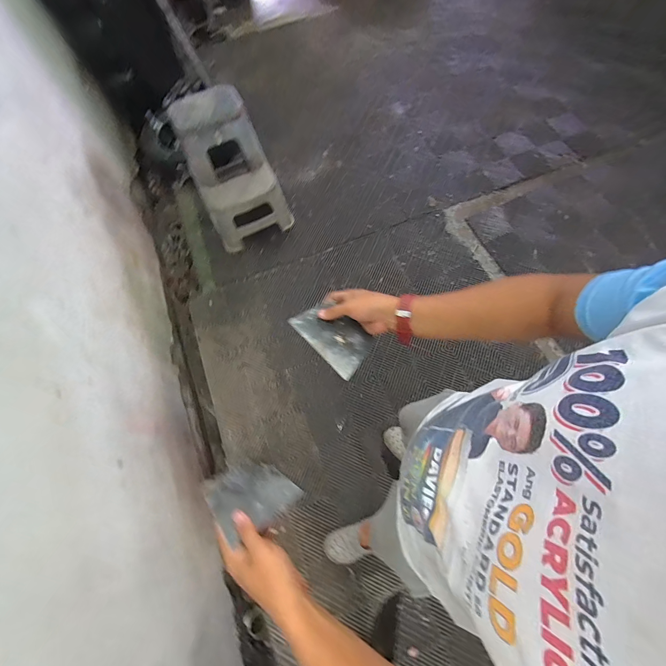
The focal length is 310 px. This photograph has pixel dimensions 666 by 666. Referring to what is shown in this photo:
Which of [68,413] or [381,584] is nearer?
[68,413]

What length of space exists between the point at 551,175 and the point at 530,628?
2537 millimetres

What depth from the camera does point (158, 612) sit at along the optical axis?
877 mm

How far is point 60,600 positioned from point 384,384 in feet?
4.142

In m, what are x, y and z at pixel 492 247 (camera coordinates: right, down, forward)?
(0.935, -0.499, 1.832)

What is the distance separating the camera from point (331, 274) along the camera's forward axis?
179.2 cm

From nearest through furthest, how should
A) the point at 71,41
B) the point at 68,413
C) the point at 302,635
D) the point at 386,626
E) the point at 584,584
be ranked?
the point at 584,584
the point at 302,635
the point at 68,413
the point at 386,626
the point at 71,41

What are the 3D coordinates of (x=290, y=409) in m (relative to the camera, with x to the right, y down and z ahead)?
(-0.202, 0.367, 1.506)

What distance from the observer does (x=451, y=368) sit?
1564 mm

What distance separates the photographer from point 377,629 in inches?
45.68

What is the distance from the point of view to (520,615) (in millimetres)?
220

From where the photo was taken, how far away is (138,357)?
125.6 centimetres

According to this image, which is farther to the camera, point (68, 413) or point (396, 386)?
point (396, 386)

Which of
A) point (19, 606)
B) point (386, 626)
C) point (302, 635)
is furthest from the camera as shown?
point (386, 626)

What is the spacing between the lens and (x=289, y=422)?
1.489 metres

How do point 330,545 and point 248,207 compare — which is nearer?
point 330,545

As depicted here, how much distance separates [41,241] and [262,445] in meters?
1.121

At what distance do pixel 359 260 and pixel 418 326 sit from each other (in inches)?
53.56

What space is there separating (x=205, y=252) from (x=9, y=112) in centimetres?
95.6

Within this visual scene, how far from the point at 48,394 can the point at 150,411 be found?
426mm

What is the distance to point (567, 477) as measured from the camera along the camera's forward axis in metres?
0.232

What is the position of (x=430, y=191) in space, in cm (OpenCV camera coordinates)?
(61.4, -89.0, 197.0)

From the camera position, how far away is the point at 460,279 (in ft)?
5.791
